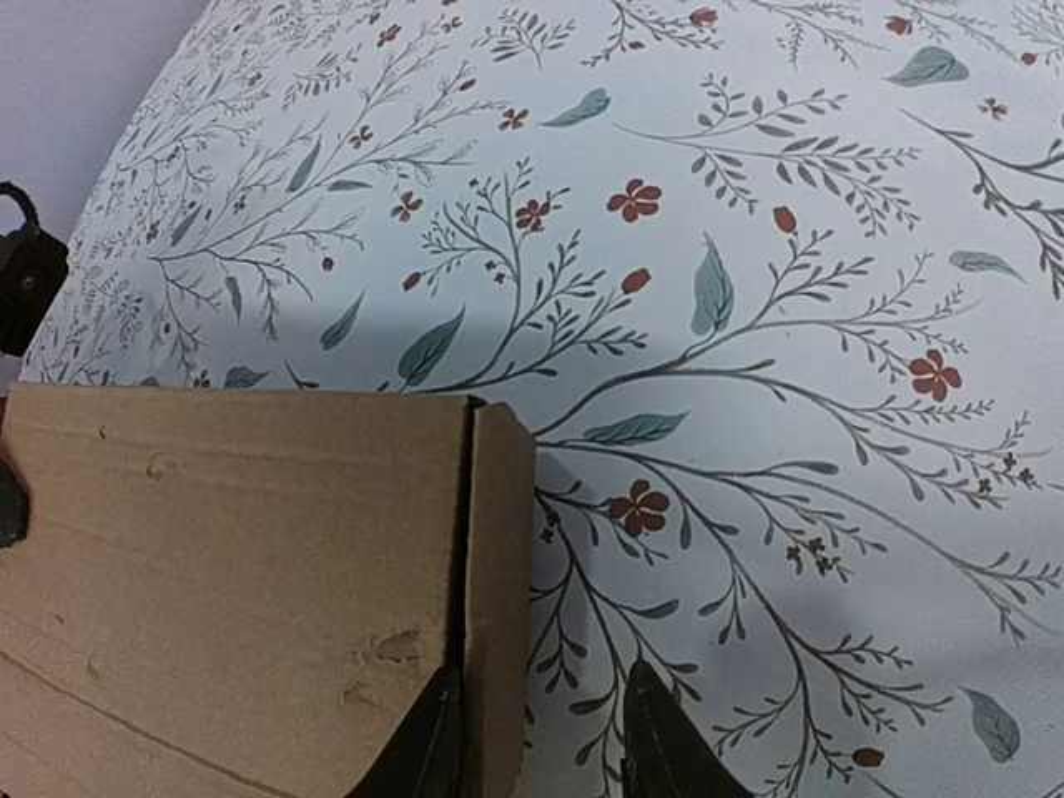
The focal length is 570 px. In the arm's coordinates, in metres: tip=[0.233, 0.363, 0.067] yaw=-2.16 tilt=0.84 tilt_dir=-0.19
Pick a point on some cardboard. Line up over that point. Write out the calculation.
Cardboard: at (241, 582)
Going straight down, the gripper lands at: (619, 650)
Error right in the picture ≈ -0.061 m
Error up in the picture ≈ 0.018 m
Picture right, in the arm's axes = (cos(yaw), sin(yaw)) = (cos(-2.16), sin(-2.16)) = (-0.556, -0.831)
Picture up, in the arm's axes = (-sin(yaw), cos(yaw)) = (0.831, -0.556)
Move = error right · picture right + error up · picture up = -0.061 · (-0.556, -0.831) + 0.018 · (0.831, -0.556) = (0.049, 0.041) m
Target = tip + move = (0.233, 0.363) + (0.049, 0.041) = (0.282, 0.404) m
Distance to move = √(0.049² + 0.041²) = 0.064 m
Lined up already (within 0.02 m)? 0.064 ≥ 0.02, so no
